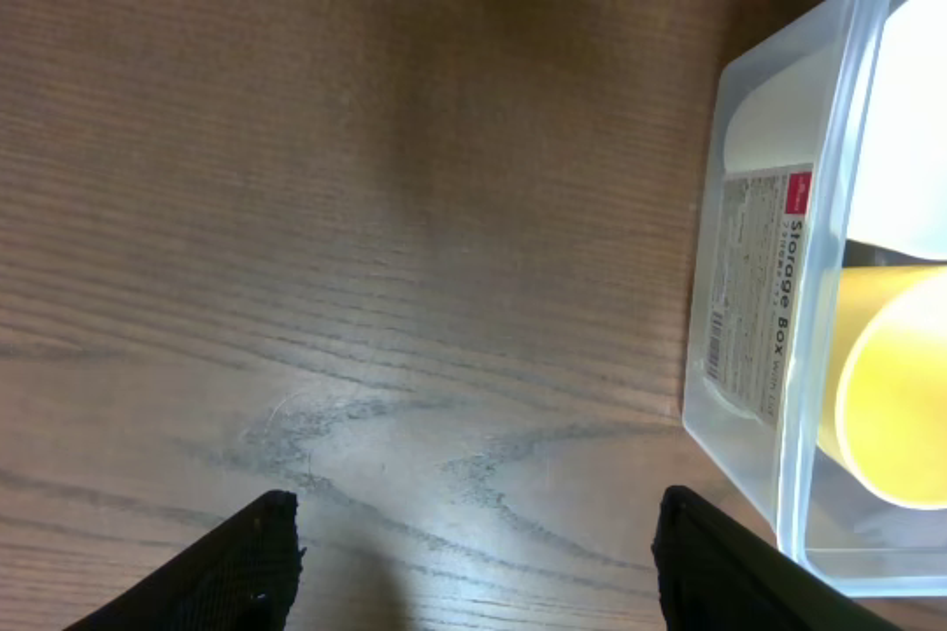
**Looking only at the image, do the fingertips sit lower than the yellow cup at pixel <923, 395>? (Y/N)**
Y.

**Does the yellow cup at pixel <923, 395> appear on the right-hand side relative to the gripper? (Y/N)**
Y

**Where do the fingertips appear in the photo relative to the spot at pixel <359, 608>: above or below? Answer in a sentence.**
The fingertips appear above the spot at pixel <359, 608> in the photo.

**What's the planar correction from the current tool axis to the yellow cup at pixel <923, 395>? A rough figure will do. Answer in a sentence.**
The sideways and vertical offset from the gripper's axis to the yellow cup at pixel <923, 395> is 16 cm right and 4 cm down.

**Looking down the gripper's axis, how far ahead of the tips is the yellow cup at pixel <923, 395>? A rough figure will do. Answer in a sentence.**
Projected onto the approach axis, the distance from the fingertips to the yellow cup at pixel <923, 395> comes to 10 cm.

